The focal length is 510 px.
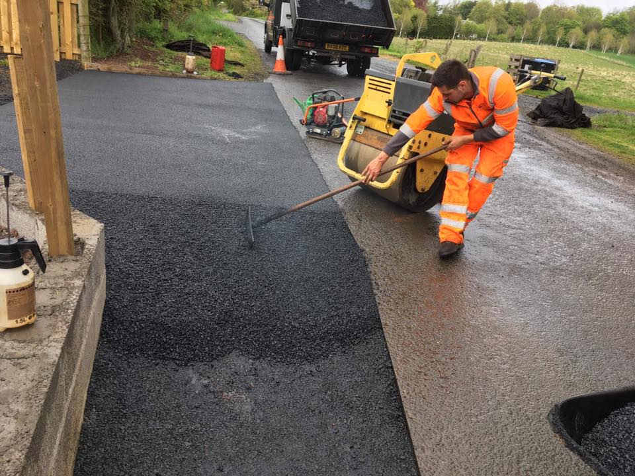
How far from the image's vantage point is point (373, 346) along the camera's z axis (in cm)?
285

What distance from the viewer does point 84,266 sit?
2279mm

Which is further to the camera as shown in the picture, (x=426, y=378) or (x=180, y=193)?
(x=180, y=193)

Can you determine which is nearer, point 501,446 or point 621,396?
point 501,446

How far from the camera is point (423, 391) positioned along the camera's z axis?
2531 millimetres

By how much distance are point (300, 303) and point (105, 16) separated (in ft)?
35.6

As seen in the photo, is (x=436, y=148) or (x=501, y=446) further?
(x=436, y=148)

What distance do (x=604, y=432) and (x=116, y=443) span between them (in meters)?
2.26

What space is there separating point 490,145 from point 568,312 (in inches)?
54.7

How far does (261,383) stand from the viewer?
8.00 ft

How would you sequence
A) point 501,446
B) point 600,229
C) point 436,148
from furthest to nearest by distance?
point 600,229 → point 436,148 → point 501,446

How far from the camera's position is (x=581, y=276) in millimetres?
4043

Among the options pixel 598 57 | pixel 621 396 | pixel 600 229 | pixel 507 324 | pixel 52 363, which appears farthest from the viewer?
pixel 598 57

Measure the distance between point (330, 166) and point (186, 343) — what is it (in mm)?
3751

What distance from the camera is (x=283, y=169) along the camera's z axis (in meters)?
5.57

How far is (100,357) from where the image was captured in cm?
245

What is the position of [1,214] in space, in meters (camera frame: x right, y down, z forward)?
(-1.72, -0.13, 2.76)

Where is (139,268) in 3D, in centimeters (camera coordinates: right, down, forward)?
(-112, 19, 318)

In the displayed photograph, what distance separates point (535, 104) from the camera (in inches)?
547

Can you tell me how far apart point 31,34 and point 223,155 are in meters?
3.86

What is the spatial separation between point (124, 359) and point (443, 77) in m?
2.79

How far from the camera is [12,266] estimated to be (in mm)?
1807

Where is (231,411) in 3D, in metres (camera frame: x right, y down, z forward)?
(-0.39, 0.77, 2.25)
